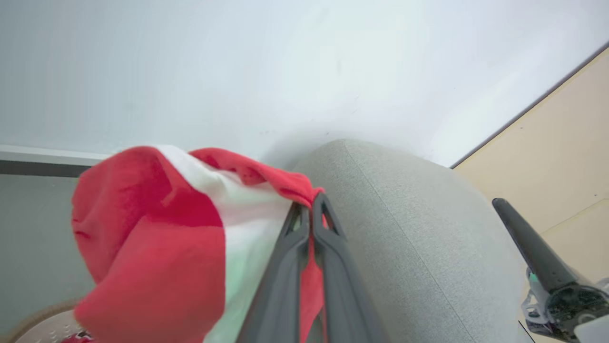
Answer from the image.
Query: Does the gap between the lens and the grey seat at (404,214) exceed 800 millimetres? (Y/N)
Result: N
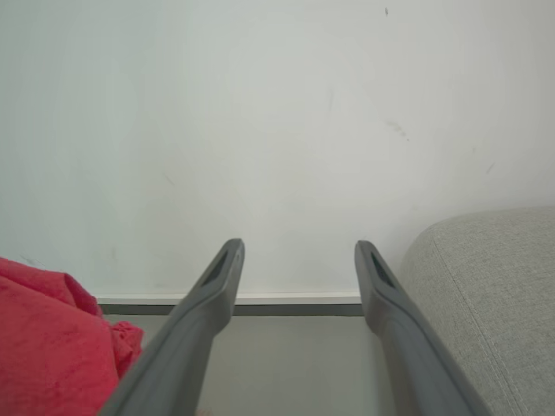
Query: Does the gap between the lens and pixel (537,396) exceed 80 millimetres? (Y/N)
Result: Y
